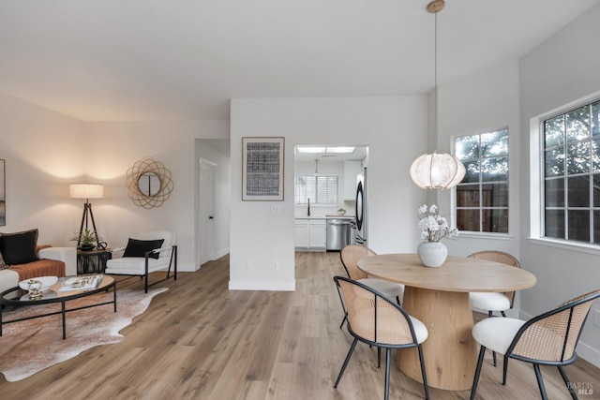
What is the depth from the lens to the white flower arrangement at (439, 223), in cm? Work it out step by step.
Opposite edges: (419, 229), (458, 229)
Real size parallel to the image plane ≈ 28.5 cm
Size in pixels = 458 - 419 = 39 px
Focal length ≈ 280 px
Depth = focal length × real size / size in pixels = 280 × 28.5 / 39 = 204.6 cm
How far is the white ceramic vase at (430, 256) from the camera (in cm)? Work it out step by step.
Opposite edges: (417, 254), (448, 254)
Real size parallel to the image plane ≈ 22.2 cm
Size in pixels = 448 - 417 = 31 px
Depth = focal length × real size / size in pixels = 280 × 22.2 / 31 = 200.5 cm
